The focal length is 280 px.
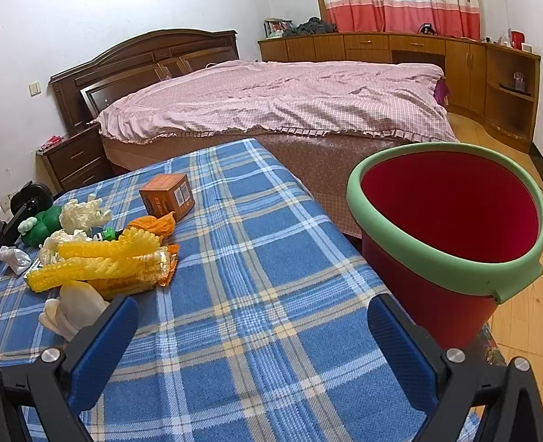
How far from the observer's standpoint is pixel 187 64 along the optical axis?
2253mm

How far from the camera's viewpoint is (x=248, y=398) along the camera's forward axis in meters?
0.15

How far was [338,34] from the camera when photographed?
2545 millimetres

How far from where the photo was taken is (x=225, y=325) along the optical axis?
19.6 cm

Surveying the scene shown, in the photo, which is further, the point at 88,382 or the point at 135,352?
the point at 135,352

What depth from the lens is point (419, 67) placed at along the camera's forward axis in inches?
60.75

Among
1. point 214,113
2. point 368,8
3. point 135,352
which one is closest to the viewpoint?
point 135,352

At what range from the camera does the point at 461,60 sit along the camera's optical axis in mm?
1868

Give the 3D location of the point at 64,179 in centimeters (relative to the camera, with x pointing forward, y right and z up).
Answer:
(143.3, -133.6, 26.9)

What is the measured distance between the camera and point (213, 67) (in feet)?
7.58

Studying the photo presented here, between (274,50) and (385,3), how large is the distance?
5.078 feet

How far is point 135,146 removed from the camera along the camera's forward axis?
1.36 meters

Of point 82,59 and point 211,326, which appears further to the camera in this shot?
point 82,59

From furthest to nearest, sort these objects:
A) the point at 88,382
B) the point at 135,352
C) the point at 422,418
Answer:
the point at 135,352 → the point at 422,418 → the point at 88,382

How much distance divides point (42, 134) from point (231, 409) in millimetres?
2221

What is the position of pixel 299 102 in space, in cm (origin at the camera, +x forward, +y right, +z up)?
(88.4, 10.1, 39.8)

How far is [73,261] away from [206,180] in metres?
0.26

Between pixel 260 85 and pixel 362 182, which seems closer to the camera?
pixel 362 182

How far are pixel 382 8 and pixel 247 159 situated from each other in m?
3.21

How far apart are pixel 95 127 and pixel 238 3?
96.28 inches

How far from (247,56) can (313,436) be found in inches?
142.80

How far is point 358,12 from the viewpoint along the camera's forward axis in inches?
93.64

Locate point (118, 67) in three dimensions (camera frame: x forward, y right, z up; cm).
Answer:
(177.4, -123.1, 125.9)
